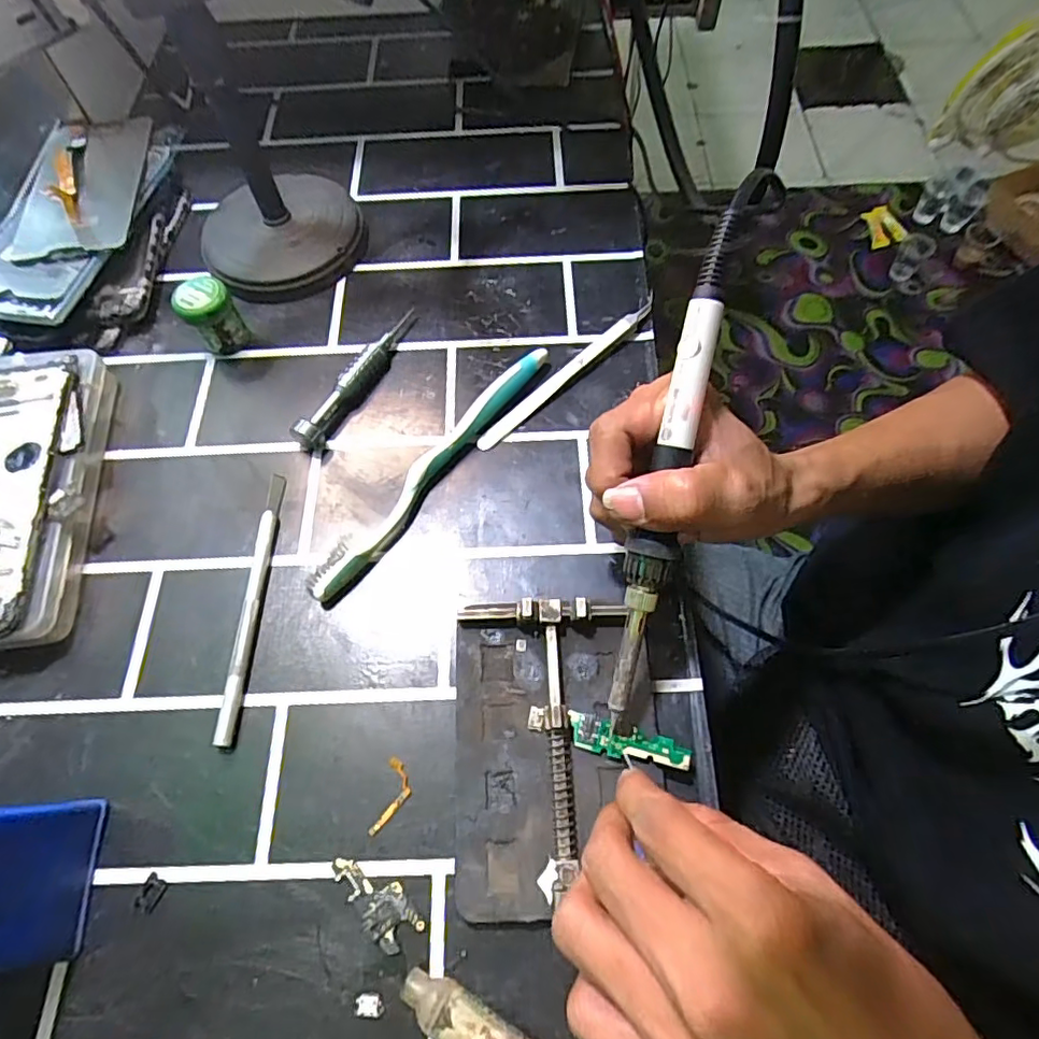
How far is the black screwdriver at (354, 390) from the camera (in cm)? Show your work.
Edges: (416, 318), (300, 446)
Real span across the view ~ 10.2 cm
Span in the image = sqrt((416 - 300)**2 + (446 - 318)**2) = 173 px
Focal length ~ 610 px
Distance = focal length * real span / span in the image = 610 * 10.2 / 173 = 36.0 cm
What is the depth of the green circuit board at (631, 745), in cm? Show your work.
Edges: (570, 726), (691, 765)
Real span across the view ~ 5.5 cm
Span in the image = sqrt((691 - 570)**2 + (765 - 726)**2) = 127 px
Distance = focal length * real span / span in the image = 610 * 5.5 / 127 = 26.4 cm
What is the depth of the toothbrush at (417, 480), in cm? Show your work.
Edges: (547, 351), (312, 597)
Real span across the view ~ 18.5 cm
Span in the image = sqrt((547 - 312)**2 + (597 - 351)**2) = 340 px
Distance = focal length * real span / span in the image = 610 * 18.5 / 340 = 33.2 cm
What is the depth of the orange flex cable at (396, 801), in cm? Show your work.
Edges: (395, 756), (371, 837)
Real span across the view ~ 3.7 cm
Span in the image = sqrt((395 - 371)**2 + (837 - 756)**2) = 84 px
Distance = focal length * real span / span in the image = 610 * 3.7 / 84 = 26.9 cm
